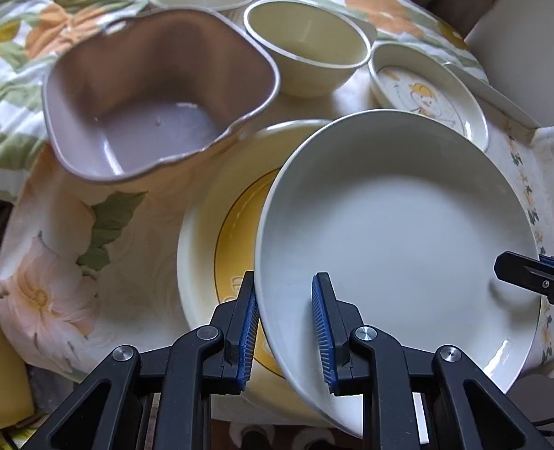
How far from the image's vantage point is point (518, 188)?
0.937 feet

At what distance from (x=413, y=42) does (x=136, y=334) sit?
99.7cm

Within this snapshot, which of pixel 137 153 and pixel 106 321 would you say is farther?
pixel 137 153

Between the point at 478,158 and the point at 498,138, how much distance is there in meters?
0.270

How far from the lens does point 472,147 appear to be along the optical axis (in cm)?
14.8

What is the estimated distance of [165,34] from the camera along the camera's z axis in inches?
7.26

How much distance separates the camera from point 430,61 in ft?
0.944

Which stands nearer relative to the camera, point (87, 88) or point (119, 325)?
point (119, 325)

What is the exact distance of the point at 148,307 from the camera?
0.507 feet

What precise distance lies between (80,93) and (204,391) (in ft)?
0.744

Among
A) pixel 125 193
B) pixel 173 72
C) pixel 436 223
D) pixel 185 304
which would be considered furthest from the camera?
pixel 173 72

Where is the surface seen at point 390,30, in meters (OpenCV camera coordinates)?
(0.353, -0.606, 0.677)

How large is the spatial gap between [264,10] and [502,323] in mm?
314

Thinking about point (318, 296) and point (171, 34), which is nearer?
point (318, 296)

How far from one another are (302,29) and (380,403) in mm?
300

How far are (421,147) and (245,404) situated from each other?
0.630ft

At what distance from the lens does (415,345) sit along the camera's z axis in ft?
0.413

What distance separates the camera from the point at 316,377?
9.7cm

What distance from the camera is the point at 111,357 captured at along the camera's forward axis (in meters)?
0.066

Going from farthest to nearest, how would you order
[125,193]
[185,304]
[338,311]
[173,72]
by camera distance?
[173,72] → [125,193] → [185,304] → [338,311]

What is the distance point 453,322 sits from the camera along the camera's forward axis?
0.438 feet

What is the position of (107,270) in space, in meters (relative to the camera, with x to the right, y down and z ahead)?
(-0.110, 0.031, 0.157)

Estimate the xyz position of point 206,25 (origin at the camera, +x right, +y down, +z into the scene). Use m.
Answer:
(-0.060, -0.161, 0.182)
